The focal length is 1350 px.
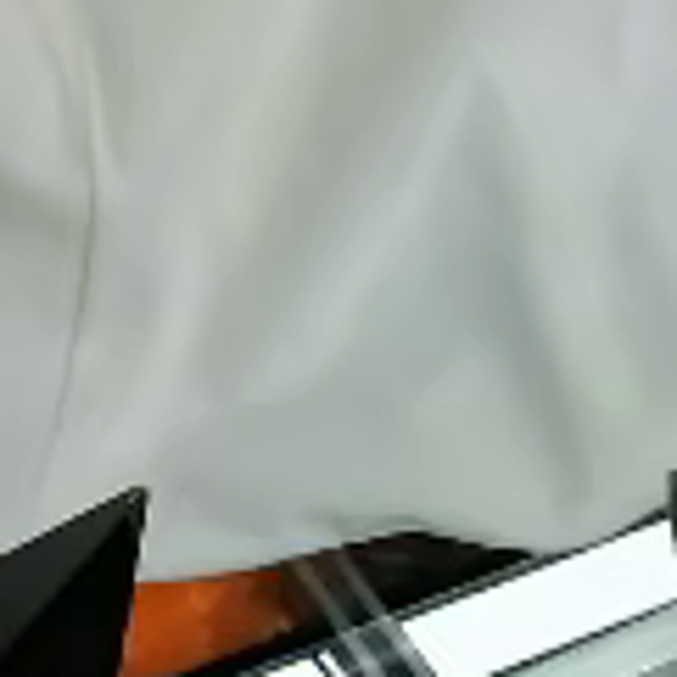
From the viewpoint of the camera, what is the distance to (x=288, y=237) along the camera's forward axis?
265 mm

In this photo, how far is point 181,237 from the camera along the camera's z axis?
0.259 metres

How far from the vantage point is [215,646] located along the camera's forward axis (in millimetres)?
289

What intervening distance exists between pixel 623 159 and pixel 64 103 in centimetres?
11.4

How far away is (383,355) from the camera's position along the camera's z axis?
27.6 cm

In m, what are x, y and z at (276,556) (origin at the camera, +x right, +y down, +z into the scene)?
(-0.013, 0.045, 0.280)

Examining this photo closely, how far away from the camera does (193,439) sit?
26.7 centimetres

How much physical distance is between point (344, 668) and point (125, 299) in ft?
0.329

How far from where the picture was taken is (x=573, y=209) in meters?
0.275

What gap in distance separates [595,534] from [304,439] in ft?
0.235

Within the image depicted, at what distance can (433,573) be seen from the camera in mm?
302

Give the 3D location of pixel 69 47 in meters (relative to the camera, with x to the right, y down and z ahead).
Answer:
(-0.049, -0.053, 0.247)

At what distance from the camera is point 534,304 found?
0.910 ft

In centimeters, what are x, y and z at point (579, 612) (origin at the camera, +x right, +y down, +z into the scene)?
(5.6, 6.4, 31.4)

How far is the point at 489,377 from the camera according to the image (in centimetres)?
28.4

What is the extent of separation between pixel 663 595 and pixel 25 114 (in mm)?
185

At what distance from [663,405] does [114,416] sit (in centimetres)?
11.8

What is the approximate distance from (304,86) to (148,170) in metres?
0.035
